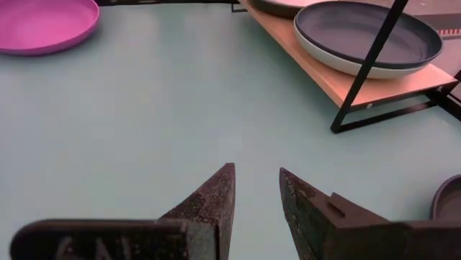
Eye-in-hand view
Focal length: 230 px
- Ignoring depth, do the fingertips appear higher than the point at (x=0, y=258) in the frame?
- Yes.
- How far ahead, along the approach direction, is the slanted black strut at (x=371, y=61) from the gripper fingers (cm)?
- 15.1 centimeters.
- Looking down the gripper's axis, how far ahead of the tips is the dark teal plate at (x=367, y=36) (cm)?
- 29.6 centimeters.
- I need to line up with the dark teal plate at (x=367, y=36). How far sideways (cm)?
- Right 20.2 centimeters.
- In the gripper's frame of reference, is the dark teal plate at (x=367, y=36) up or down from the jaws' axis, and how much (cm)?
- Up 6.8 centimeters.
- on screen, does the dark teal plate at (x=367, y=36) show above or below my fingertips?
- Above.
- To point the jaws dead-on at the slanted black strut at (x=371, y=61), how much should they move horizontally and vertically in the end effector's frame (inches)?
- Right 5.2 inches, up 1.5 inches.
